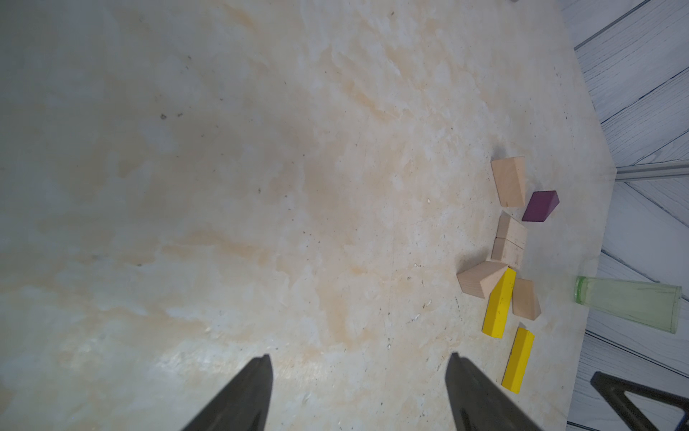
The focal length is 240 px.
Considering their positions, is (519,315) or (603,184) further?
(603,184)

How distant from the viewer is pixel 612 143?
59.8 centimetres

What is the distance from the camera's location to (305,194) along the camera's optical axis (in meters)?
0.178

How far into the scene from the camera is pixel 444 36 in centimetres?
24.9

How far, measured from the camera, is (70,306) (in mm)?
116

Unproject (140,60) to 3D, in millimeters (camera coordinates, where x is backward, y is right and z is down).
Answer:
(-124, -108, -79)

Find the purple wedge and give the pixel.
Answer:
[540, 207]

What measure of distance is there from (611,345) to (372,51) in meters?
0.874

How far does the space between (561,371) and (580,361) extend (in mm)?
153

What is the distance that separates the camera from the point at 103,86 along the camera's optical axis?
0.384 feet

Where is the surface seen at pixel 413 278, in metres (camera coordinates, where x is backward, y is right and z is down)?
(-0.246, 0.065, 0.051)

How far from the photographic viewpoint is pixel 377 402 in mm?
229

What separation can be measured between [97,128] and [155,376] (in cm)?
12.5

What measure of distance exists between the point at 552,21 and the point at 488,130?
10.38 inches

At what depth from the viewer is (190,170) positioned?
0.138m

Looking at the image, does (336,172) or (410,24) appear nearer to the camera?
(336,172)

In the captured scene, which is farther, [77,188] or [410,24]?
[410,24]

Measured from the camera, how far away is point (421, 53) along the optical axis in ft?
0.760
